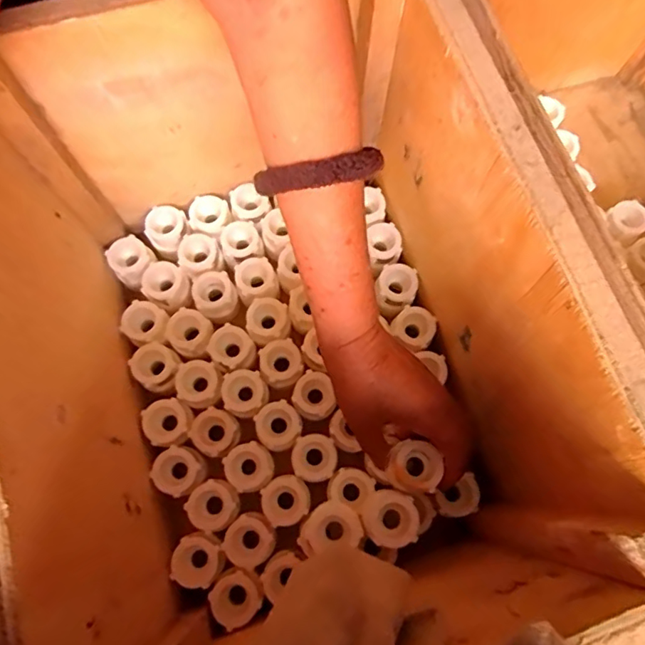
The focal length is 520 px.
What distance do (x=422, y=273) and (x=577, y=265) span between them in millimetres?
217

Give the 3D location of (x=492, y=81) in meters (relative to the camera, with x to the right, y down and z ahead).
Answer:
(0.095, -0.135, 0.285)

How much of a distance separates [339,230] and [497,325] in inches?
4.85

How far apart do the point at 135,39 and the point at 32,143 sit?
0.319 feet

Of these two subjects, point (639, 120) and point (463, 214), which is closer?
point (463, 214)

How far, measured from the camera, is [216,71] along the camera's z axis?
362 millimetres

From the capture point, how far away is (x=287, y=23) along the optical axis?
0.250 metres

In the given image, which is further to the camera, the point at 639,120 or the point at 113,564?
the point at 639,120

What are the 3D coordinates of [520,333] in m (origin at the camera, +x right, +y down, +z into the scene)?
(0.119, 0.006, 0.311)

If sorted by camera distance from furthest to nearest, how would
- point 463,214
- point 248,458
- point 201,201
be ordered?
point 201,201, point 248,458, point 463,214

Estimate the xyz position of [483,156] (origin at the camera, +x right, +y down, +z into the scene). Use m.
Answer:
(0.091, -0.094, 0.289)

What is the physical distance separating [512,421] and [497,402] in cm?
2.2

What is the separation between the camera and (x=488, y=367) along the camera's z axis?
15.04 inches

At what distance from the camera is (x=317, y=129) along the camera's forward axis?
0.917 feet

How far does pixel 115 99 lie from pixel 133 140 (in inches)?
1.74

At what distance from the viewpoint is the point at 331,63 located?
264 millimetres

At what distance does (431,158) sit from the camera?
0.366 metres

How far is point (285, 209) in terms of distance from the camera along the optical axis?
1.040ft

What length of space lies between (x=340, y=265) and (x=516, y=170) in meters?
0.114

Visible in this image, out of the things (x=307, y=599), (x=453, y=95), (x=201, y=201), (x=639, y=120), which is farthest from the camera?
(x=639, y=120)

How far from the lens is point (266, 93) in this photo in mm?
273

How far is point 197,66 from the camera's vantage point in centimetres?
35.2

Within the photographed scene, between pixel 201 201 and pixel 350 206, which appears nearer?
pixel 350 206
